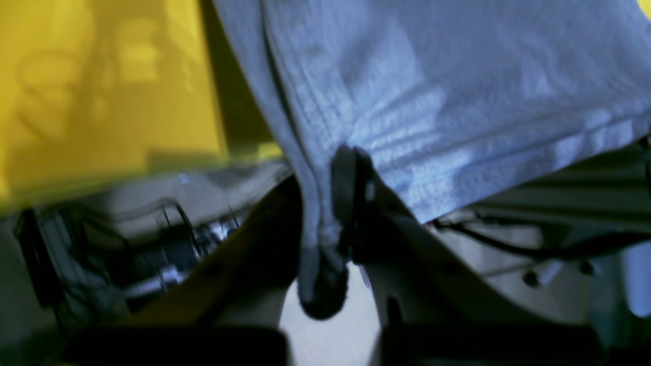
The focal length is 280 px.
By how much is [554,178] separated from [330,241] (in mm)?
322

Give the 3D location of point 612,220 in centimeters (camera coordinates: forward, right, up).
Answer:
(26.9, 27.9, -3.4)

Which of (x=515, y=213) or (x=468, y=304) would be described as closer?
(x=468, y=304)

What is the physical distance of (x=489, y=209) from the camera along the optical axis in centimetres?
39.3

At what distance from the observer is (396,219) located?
0.267 ft

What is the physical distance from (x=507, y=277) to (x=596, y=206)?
1.390 metres

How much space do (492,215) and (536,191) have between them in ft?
0.271

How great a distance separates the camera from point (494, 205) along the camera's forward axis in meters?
0.382

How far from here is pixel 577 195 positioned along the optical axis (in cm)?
28.7

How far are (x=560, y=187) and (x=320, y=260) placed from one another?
12.84 inches

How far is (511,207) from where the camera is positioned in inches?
14.17

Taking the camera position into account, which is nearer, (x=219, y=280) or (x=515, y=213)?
(x=219, y=280)

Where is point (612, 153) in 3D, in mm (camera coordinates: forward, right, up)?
(262, 271, 32)

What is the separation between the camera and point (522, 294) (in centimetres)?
145.4

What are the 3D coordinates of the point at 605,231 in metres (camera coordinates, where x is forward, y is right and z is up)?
(0.290, 0.293, -0.049)

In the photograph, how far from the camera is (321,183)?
0.327ft

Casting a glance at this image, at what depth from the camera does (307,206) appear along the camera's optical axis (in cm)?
9.8

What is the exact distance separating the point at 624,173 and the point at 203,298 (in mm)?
354

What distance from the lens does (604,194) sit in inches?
10.46

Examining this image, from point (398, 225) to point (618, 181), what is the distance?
305mm
